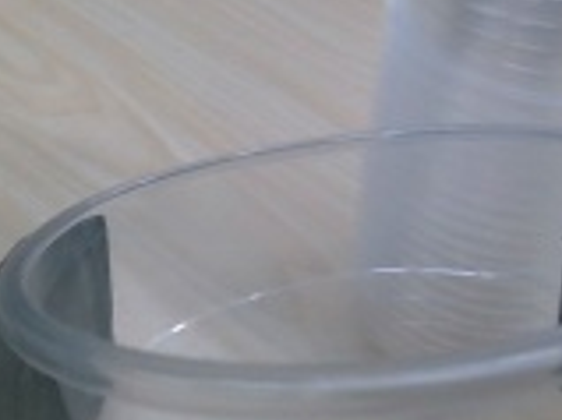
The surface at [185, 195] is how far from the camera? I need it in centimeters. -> Close to 14 centimeters.
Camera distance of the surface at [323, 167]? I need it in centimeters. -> Approximately 15 centimeters.
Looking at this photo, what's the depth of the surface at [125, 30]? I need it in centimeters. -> About 36 centimeters.
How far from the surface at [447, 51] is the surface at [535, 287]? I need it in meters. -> The distance is about 0.06 meters.
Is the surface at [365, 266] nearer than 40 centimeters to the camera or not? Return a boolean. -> True
